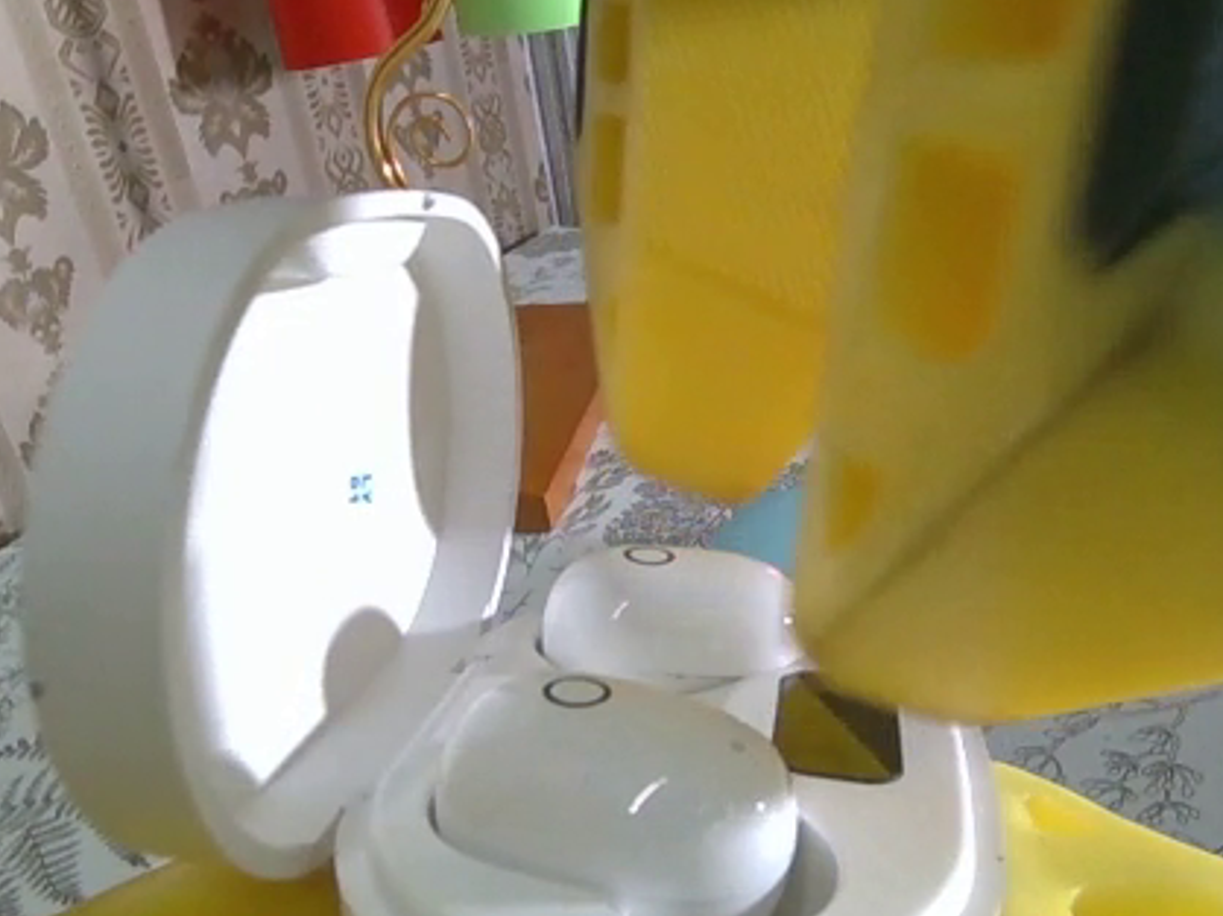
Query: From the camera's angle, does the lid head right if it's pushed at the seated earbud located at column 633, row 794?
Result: Yes.
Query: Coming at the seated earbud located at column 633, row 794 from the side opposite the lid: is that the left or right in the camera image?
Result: Right.
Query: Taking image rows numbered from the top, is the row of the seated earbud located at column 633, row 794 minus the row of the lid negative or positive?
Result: Positive.
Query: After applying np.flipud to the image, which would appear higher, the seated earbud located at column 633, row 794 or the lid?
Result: The seated earbud.
